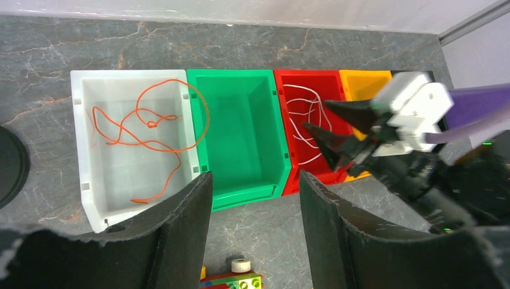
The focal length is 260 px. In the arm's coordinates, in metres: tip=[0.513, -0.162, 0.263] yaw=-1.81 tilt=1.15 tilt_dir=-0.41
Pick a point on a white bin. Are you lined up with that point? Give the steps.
White bin: pixel (124, 171)
Going straight down, the gripper lands at: (195, 197)
Offset right in the image ≈ -0.094 m
Offset up in the image ≈ 0.033 m
Image right, in the arm's axes = (cos(yaw), sin(yaw)) = (cos(-1.81), sin(-1.81)) = (-0.237, -0.972)
Image up, in the arm's axes = (-sin(yaw), cos(yaw)) = (0.972, -0.237)
Move = offset right × image right + offset up × image up = -0.094 × (-0.237, -0.972) + 0.033 × (0.972, -0.237) = (0.054, 0.084) m
New position = tip + move = (0.513, -0.162) + (0.054, 0.084) = (0.567, -0.078) m
Distance to move = √(0.054² + 0.084²) = 0.100 m
Lined up (within 0.02 m)? 0.100 ≥ 0.02, so no
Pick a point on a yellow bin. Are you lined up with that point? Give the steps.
Yellow bin: pixel (364, 82)
Going straight down, the gripper lands at: (195, 197)
Offset right in the image ≈ 0.274 m
Offset up in the image ≈ 0.203 m
Image right, in the arm's axes = (cos(yaw), sin(yaw)) = (cos(-1.81), sin(-1.81)) = (-0.237, -0.972)
Image up, in the arm's axes = (-sin(yaw), cos(yaw)) = (0.972, -0.237)
Move = offset right × image right + offset up × image up = 0.274 × (-0.237, -0.972) + 0.203 × (0.972, -0.237) = (0.132, -0.314) m
New position = tip + move = (0.513, -0.162) + (0.132, -0.314) = (0.645, -0.476) m
Distance to move = √(0.132² + (-0.314)²) = 0.341 m
Lined up (within 0.02 m)? 0.341 ≥ 0.02, so no
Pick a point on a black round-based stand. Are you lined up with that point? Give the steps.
Black round-based stand: pixel (15, 162)
Going straight down, the gripper lands at: (195, 197)
Offset right in the image ≈ -0.205 m
Offset up in the image ≈ 0.034 m
Image right, in the arm's axes = (cos(yaw), sin(yaw)) = (cos(-1.81), sin(-1.81)) = (-0.237, -0.972)
Image up, in the arm's axes = (-sin(yaw), cos(yaw)) = (0.972, -0.237)
Move = offset right × image right + offset up × image up = -0.205 × (-0.237, -0.972) + 0.034 × (0.972, -0.237) = (0.082, 0.191) m
New position = tip + move = (0.513, -0.162) + (0.082, 0.191) = (0.595, 0.029) m
Distance to move = √(0.082² + 0.191²) = 0.208 m
Lined up (within 0.02 m)? 0.208 ≥ 0.02, so no
